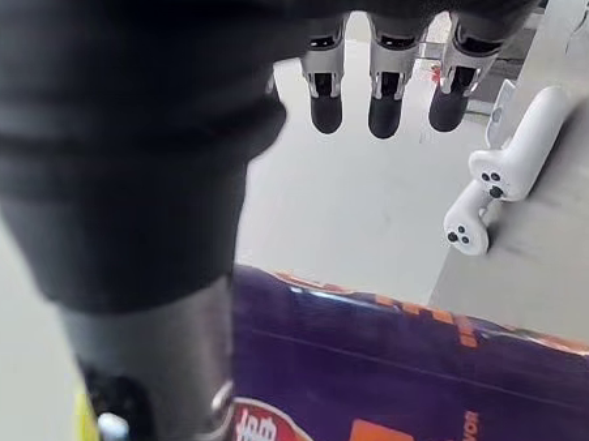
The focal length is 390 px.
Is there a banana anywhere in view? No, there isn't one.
Work out how far the spot at (129, 279) is from the camera's viewpoint. Give it in centimetres. A rough figure will do. Format: JSON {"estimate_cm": 6}
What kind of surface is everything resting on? Things are resting on a plain, pale white and grey surface.
Let me know whether the spot at (84, 337) is farther from the camera than 3 centimetres. Format: JSON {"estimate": true}
Tell me the distance from the viewpoint to the white controller at (498, 179). Give it in centimetres. A rough figure will do. Format: JSON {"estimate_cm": 45}
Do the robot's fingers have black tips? Yes, they do.
